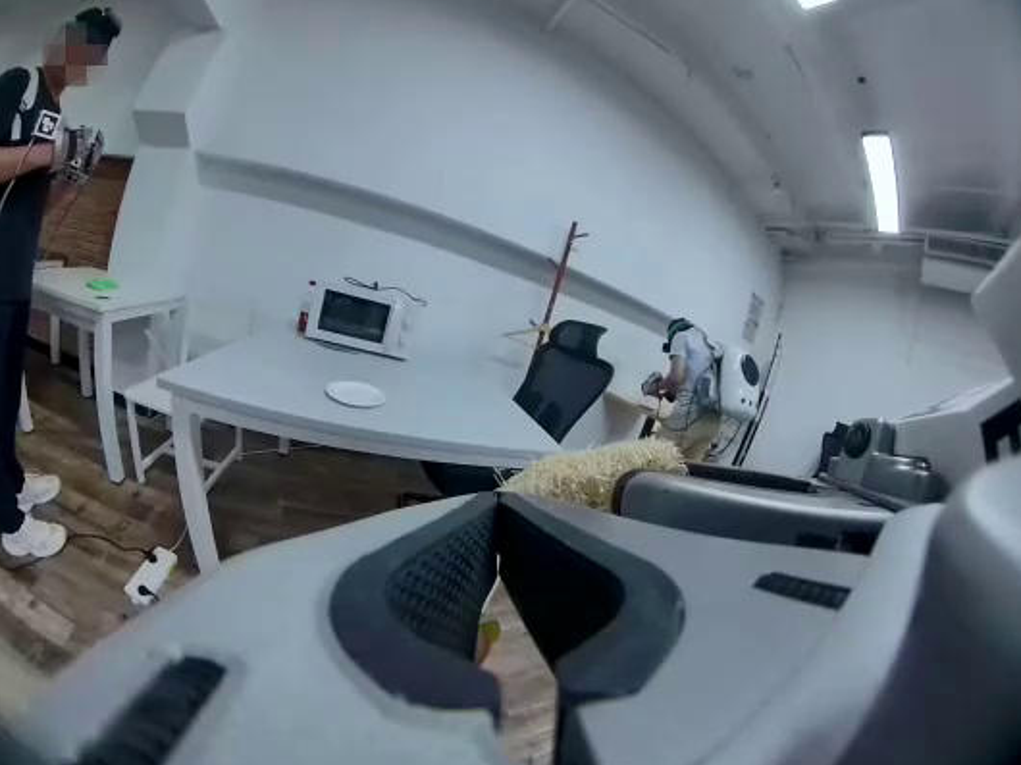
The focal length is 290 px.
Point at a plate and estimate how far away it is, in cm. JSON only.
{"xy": [355, 397], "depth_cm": 65.7}
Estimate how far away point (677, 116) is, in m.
1.72
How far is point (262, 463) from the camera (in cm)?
120.2
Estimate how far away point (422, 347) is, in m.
1.64
